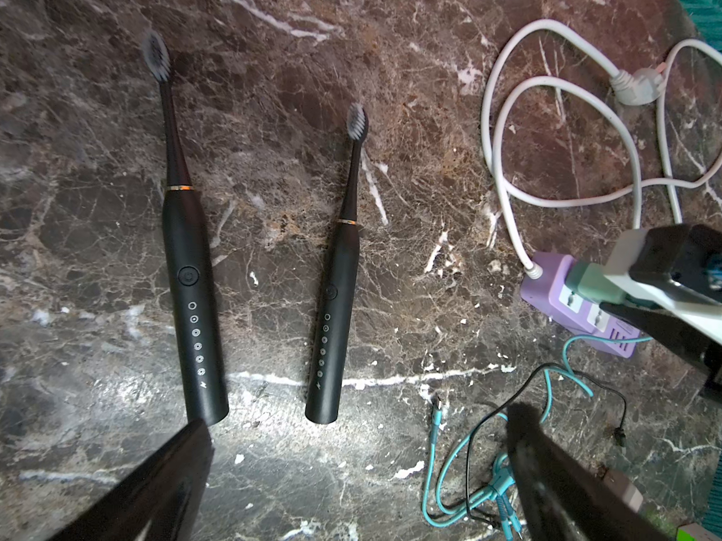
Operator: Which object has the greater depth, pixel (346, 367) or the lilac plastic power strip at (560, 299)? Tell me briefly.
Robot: The farther one is the lilac plastic power strip at (560, 299).
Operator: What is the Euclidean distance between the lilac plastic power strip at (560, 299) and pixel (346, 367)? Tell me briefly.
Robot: The distance is about 8.3 inches.
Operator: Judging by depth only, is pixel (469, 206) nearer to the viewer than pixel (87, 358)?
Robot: Nope
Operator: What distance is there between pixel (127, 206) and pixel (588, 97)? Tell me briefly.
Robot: approx 16.0 inches
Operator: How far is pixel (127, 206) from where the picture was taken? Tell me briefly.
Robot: That's 7.0 inches.
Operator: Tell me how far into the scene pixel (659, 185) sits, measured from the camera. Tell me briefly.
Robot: Pixel (659, 185) sits about 15.3 inches away.
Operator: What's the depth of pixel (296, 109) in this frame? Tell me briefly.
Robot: I'd estimate 8.2 inches.
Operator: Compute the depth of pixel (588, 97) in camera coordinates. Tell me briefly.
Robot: Close to 11.9 inches.
